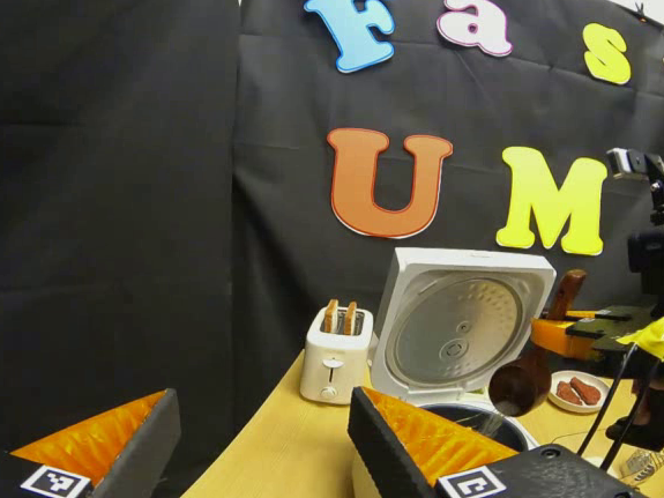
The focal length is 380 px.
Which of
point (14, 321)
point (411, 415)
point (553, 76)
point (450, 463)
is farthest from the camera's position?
point (553, 76)

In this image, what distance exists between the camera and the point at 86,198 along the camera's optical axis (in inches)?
20.96

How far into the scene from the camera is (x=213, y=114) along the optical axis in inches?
30.61

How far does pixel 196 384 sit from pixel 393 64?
3.494 ft

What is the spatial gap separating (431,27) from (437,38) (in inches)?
1.70

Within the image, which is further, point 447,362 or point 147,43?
point 147,43

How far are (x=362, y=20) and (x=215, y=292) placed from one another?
91.3 cm

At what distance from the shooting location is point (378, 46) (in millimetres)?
842

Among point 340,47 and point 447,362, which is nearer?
point 447,362

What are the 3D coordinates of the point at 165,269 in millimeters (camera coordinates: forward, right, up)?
(720, -348, -53)

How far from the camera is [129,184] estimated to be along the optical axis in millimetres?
612

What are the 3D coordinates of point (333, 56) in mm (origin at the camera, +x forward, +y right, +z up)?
(860, 21, 579)

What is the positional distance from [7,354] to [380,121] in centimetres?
99.3

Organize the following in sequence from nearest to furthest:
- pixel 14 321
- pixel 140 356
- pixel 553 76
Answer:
pixel 14 321 → pixel 140 356 → pixel 553 76

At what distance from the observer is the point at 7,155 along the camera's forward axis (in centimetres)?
38.4

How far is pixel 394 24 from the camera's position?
820 mm

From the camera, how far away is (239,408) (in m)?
1.004

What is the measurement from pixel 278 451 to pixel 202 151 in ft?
2.304

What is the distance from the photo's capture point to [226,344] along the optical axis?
3.022 ft

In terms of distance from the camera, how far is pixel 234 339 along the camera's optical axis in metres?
0.970

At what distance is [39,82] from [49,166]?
16.8 cm

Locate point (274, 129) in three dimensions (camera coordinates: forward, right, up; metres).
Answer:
(0.883, -0.141, 0.343)

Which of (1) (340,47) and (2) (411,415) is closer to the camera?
(2) (411,415)
